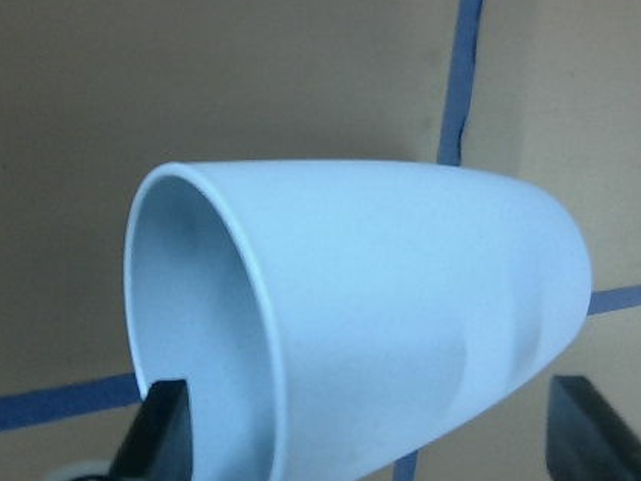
I'm about to grab the cup. How wide is it? Use metres. 0.069
What's the biggest dimension of the cup? Use metres. 0.117
depth of the cup
Use metres. 0.132
